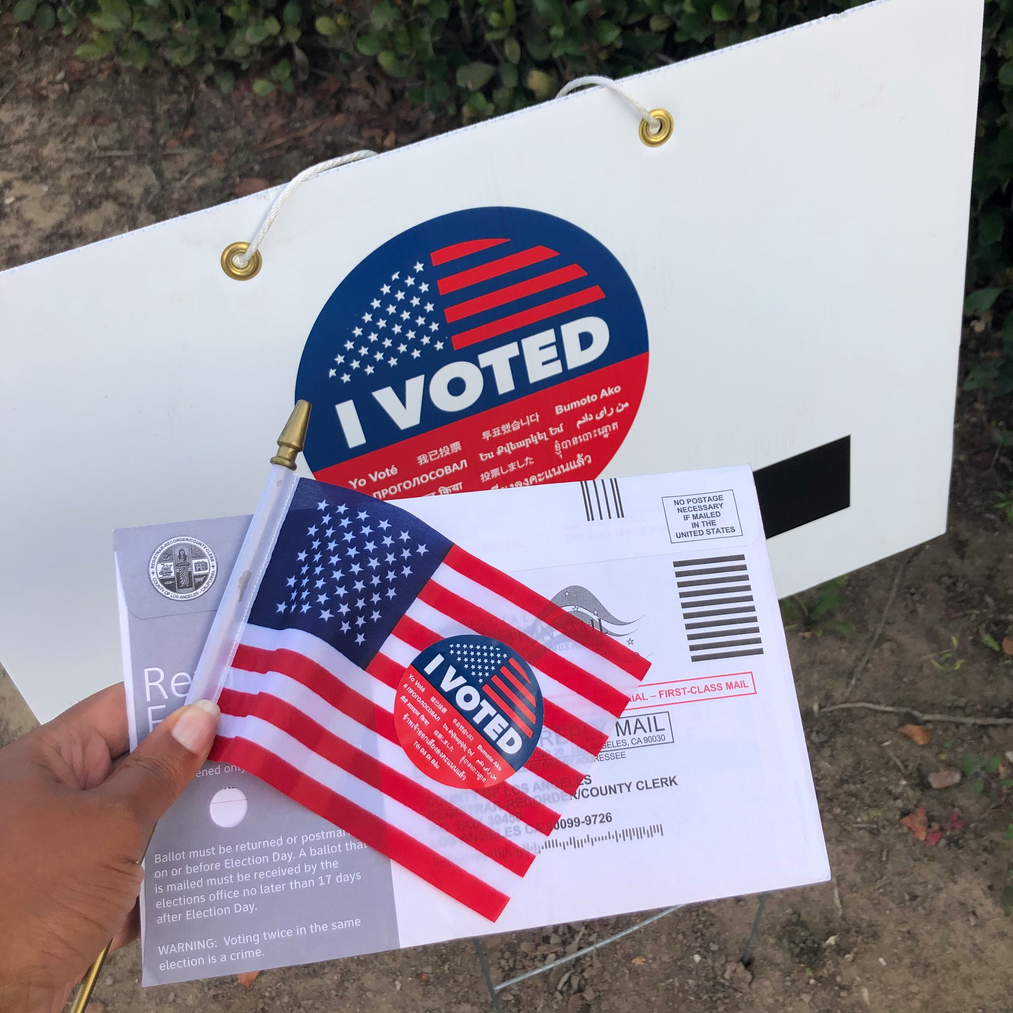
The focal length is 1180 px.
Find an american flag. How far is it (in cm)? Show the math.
Position in the image: (415, 695)
Endpoints: (266, 567), (558, 813)
Span in the image = sqrt((558 - 266)^2 + (813 - 567)^2) = 382 px
Physical span: about 13.8 cm
Distance = focal length * physical span / span in the image = 1180 * 13.8 / 382 = 42.6 cm
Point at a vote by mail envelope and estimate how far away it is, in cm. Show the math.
Position in the image: (616, 816)
Endpoints: (160, 827), (788, 665)
Span in the image = sqrt((788 - 160)^2 + (827 - 665)^2) = 649 px
Physical span: about 23.5 cm
Distance = focal length * physical span / span in the image = 1180 * 23.5 / 649 = 42.7 cm
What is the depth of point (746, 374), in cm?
57.5
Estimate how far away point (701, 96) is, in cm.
51.7
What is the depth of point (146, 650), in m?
0.418
